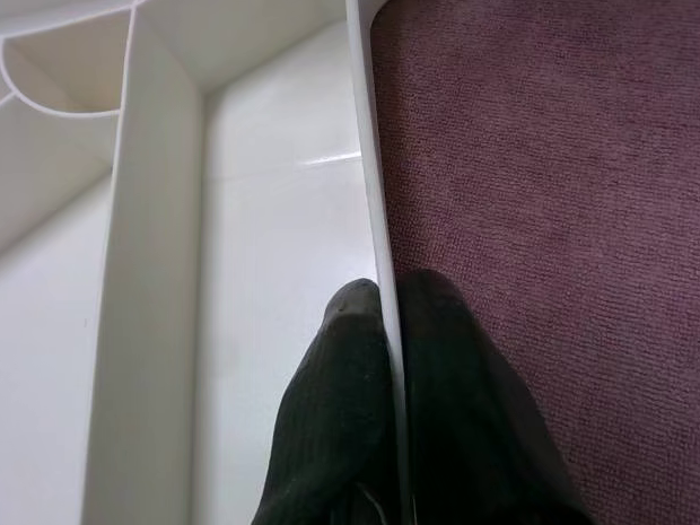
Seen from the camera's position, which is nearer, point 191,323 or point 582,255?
point 582,255

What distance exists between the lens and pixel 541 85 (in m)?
0.126

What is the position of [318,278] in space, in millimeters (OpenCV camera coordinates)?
(-9, 5, 132)

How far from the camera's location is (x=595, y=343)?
103 millimetres

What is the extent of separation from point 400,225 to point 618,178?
0.182ft

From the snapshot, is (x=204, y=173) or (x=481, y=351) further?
(x=204, y=173)

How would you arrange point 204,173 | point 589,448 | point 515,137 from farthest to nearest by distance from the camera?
point 204,173
point 515,137
point 589,448

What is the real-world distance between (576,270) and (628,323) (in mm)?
16

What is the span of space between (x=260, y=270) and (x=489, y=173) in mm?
71

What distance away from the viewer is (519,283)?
11.1cm

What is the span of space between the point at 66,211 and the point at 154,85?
5.9 cm

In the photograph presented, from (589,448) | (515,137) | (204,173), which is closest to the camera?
(589,448)

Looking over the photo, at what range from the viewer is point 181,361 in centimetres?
12.6

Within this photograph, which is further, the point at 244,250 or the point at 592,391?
the point at 244,250

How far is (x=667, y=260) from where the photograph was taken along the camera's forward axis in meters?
0.105

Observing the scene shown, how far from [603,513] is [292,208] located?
0.360 ft

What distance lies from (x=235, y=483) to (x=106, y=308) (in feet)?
0.179

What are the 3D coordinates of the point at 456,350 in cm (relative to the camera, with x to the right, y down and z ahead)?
(1.5, 1.3, 6.5)

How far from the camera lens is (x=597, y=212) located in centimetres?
11.2

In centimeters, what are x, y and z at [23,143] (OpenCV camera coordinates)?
(-10.4, -3.8, 14.4)

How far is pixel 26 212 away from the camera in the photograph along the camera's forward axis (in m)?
0.161

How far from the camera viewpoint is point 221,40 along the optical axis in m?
0.155

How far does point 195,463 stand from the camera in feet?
0.395
